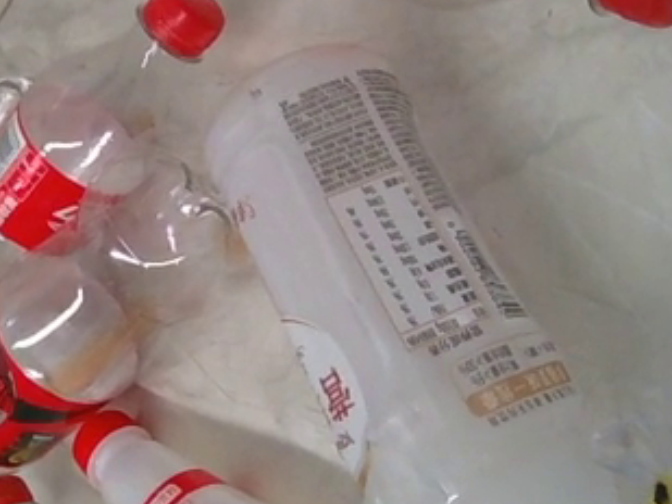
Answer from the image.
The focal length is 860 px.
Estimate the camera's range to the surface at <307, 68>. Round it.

About 26 cm

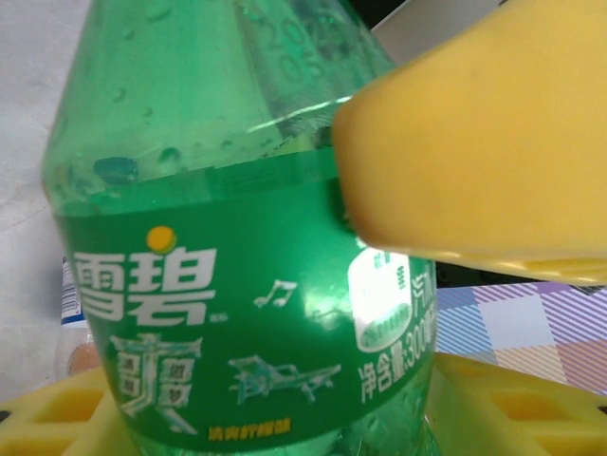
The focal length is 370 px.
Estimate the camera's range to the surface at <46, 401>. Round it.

About 7 cm

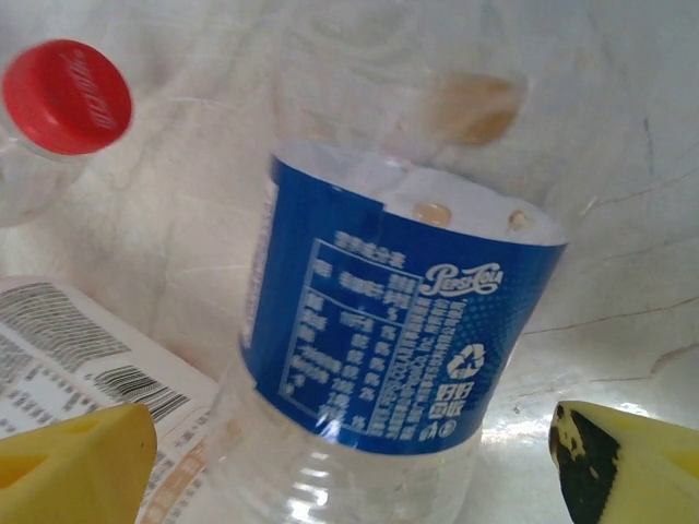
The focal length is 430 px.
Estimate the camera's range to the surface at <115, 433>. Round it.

About 8 cm

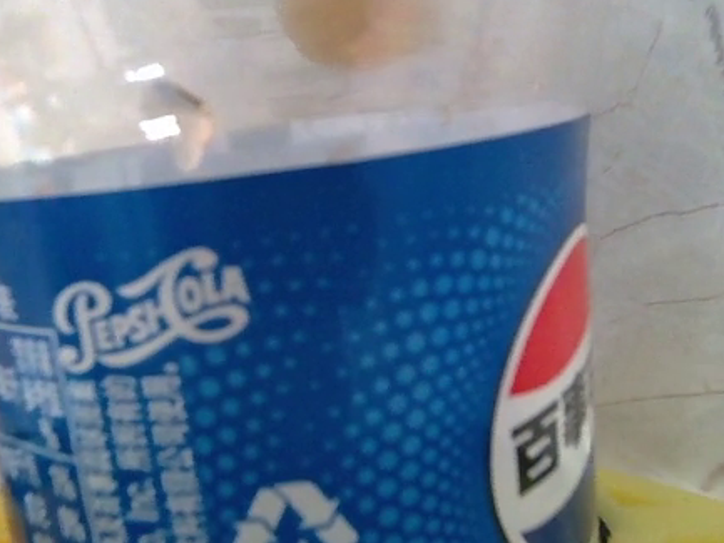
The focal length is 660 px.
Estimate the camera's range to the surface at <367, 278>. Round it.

About 5 cm

